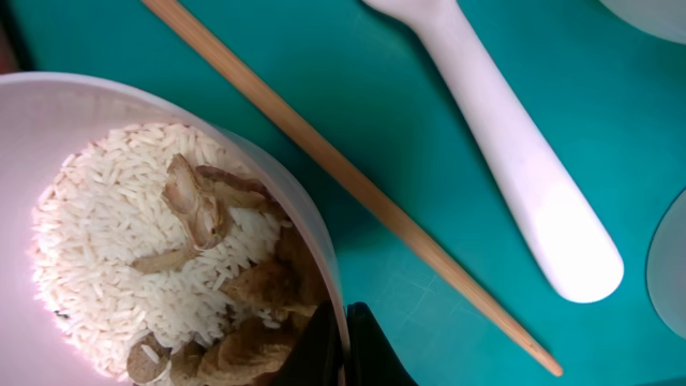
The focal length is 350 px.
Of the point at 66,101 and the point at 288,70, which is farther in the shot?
the point at 288,70

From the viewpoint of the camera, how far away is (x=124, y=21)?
106 mm

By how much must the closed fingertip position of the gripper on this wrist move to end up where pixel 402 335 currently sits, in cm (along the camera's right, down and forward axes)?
(2.3, 1.8, 3.4)

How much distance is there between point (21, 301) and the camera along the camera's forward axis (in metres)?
0.098

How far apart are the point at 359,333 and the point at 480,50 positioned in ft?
0.270

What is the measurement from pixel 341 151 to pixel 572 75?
0.073 m

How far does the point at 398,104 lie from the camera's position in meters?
0.107

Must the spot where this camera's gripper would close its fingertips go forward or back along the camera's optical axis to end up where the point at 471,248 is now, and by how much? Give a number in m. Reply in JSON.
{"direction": "forward", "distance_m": 0.023}

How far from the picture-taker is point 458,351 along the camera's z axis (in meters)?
0.129

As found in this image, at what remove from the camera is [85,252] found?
9.9 cm

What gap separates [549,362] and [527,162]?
3.09 inches

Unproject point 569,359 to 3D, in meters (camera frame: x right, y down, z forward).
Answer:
(0.084, 0.061, 0.128)

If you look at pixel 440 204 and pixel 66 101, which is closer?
pixel 66 101

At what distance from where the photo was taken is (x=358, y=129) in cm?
11.0

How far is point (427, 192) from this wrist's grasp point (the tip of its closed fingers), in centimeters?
4.8

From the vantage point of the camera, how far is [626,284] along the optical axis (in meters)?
0.118

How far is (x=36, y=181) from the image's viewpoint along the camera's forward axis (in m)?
0.093

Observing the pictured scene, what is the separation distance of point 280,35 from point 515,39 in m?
0.069

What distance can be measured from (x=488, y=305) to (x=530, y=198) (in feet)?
0.134

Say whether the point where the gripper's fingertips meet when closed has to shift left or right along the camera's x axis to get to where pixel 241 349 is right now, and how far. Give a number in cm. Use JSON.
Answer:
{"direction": "left", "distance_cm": 2.7}

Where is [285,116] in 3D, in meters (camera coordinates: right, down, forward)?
(-0.018, -0.024, 0.109)

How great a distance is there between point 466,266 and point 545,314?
1.36 inches

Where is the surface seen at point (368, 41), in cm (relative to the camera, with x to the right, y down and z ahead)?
(0.7, -4.6, 10.4)

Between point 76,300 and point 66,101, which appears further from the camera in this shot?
point 76,300

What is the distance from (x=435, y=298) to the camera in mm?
124
